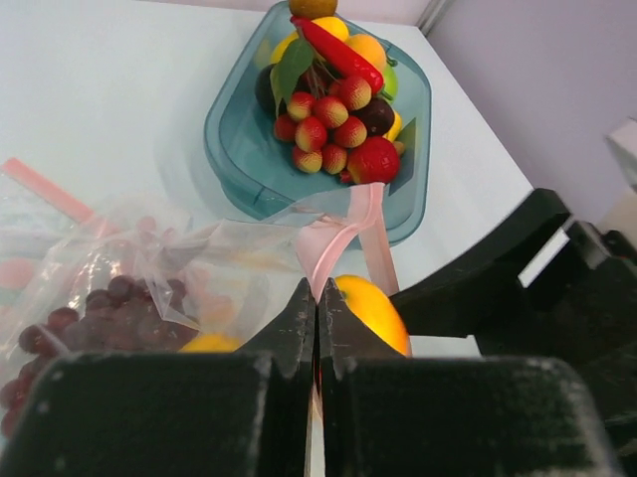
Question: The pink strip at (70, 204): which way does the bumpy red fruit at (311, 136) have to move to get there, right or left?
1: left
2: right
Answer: 1

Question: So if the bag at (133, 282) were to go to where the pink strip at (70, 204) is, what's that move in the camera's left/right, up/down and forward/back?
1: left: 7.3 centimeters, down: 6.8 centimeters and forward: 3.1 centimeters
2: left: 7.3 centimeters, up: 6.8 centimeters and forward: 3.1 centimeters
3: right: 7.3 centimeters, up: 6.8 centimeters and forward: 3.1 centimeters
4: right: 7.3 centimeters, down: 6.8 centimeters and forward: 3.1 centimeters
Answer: 2

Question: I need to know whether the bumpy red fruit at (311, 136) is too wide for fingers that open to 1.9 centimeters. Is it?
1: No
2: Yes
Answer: 2

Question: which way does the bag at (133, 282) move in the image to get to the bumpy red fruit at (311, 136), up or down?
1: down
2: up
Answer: 2

